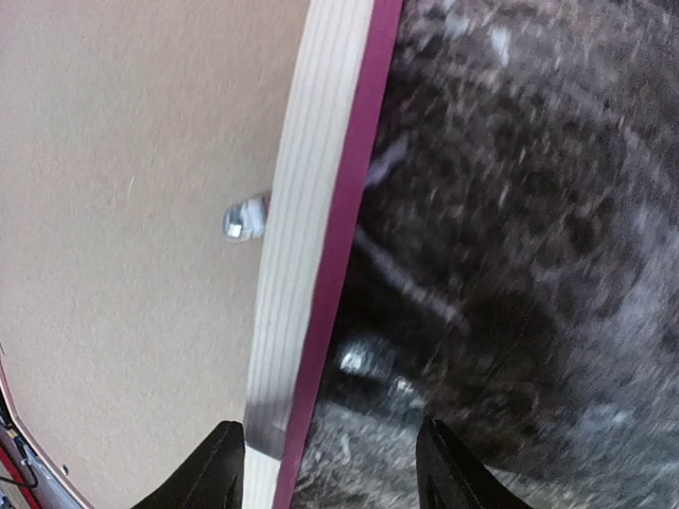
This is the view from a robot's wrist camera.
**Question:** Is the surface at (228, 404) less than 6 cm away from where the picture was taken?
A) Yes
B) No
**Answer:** B) No

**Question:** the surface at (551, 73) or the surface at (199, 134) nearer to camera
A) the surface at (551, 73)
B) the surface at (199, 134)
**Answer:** A) the surface at (551, 73)

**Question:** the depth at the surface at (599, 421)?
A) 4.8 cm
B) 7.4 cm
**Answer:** B) 7.4 cm

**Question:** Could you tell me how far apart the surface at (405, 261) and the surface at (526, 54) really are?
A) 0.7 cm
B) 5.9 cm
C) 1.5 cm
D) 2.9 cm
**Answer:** B) 5.9 cm

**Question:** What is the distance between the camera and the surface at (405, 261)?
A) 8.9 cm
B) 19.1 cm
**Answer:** A) 8.9 cm

